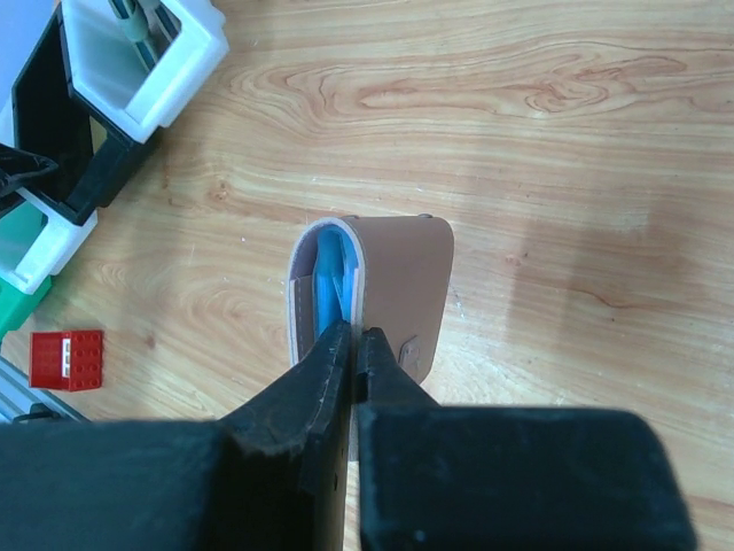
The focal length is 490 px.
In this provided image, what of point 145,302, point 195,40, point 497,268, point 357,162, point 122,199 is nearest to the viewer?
point 497,268

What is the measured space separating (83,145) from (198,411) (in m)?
0.316

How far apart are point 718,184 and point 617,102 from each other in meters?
0.068

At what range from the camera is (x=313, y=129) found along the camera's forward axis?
0.389 m

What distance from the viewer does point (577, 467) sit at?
0.031m

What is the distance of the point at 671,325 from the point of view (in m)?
0.246

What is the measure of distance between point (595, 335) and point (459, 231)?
4.03 inches

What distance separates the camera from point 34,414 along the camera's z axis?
23.42 inches

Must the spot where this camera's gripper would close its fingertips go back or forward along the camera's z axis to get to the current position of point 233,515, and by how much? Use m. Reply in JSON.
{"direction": "back", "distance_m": 0.107}

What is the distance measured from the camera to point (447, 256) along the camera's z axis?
194mm

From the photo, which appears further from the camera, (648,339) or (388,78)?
(388,78)

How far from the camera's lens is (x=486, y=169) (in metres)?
0.306

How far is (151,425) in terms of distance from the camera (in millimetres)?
34

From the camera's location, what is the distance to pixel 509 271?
294mm

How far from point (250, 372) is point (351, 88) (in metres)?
0.241

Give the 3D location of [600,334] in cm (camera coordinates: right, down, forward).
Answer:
(12.7, 3.2, 26.4)

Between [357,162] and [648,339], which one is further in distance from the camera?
[357,162]

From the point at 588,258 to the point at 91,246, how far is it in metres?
0.536

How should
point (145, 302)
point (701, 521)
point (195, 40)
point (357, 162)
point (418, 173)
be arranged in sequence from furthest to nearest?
point (145, 302)
point (195, 40)
point (357, 162)
point (418, 173)
point (701, 521)

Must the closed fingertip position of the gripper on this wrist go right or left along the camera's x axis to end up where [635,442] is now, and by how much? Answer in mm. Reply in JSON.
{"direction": "right", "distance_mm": 21}

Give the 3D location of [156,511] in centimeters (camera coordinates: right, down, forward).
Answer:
(-1.3, 1.5, 3.1)

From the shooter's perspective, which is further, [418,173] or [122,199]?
[122,199]

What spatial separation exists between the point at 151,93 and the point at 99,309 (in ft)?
0.885

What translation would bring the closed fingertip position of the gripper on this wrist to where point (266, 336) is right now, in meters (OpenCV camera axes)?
(-0.079, 0.033, 0.256)

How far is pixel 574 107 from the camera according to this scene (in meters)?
0.279

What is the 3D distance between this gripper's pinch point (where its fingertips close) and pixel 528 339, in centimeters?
16.9

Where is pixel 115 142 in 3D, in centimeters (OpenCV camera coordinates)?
(-22.1, -11.7, 43.4)
